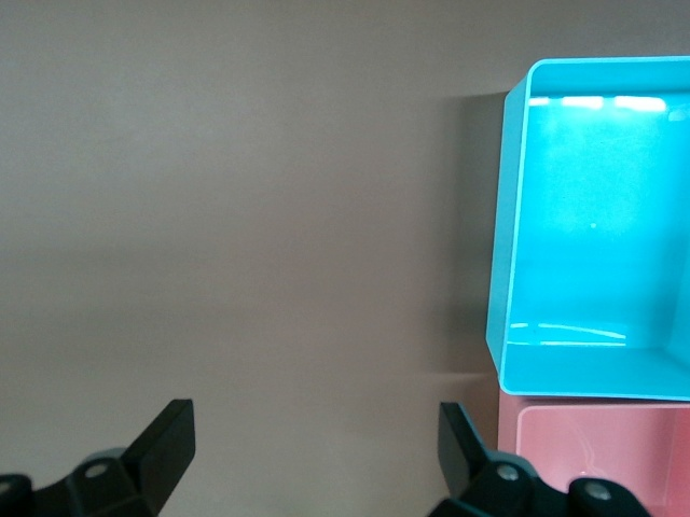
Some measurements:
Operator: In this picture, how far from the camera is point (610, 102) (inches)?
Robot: 17.5 inches
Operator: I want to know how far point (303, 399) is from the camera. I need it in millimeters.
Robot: 553 millimeters
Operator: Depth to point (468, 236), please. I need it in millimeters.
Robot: 488 millimeters
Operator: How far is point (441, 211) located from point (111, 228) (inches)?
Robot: 15.8 inches
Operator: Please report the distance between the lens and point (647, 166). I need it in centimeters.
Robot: 45.7 centimeters
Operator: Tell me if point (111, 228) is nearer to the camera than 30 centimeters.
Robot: No
